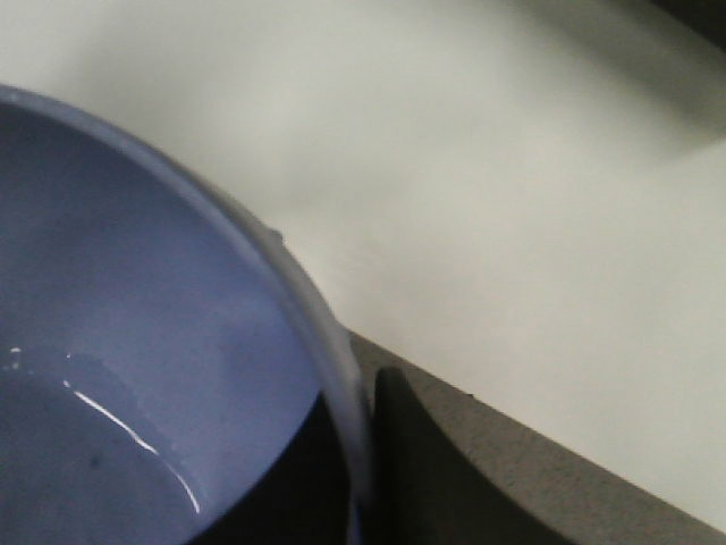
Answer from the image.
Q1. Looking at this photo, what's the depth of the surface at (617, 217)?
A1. 30.1 centimeters

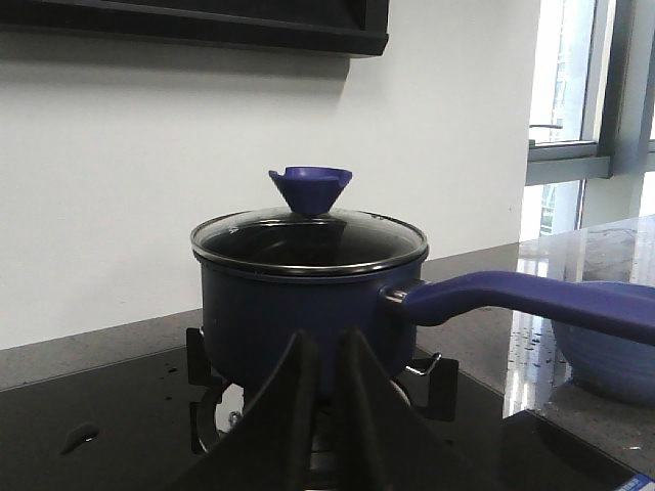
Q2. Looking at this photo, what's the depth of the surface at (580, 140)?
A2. 155.8 centimeters

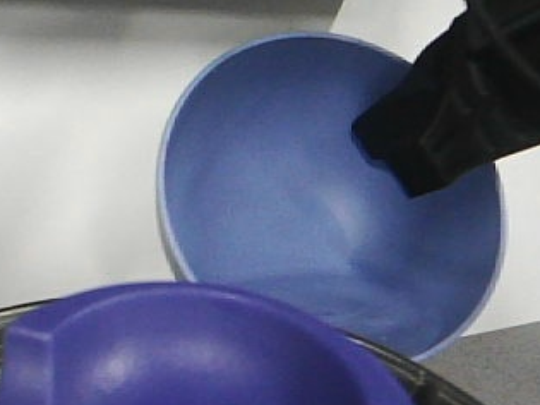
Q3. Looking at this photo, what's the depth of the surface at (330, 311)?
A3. 34.7 centimeters

